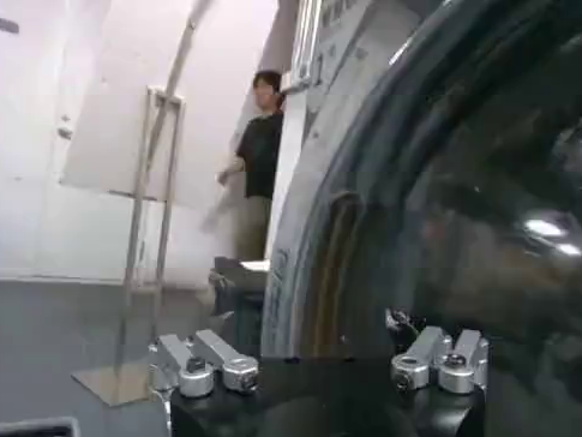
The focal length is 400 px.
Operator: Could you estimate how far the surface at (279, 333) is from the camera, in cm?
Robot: About 34.1 cm
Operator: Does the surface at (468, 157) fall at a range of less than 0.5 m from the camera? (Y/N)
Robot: Y
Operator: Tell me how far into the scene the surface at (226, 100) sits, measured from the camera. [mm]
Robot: About 1557 mm
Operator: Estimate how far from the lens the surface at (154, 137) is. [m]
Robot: About 1.404 m
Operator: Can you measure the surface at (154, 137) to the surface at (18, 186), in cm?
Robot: About 192.7 cm
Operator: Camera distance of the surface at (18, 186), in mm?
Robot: About 2736 mm
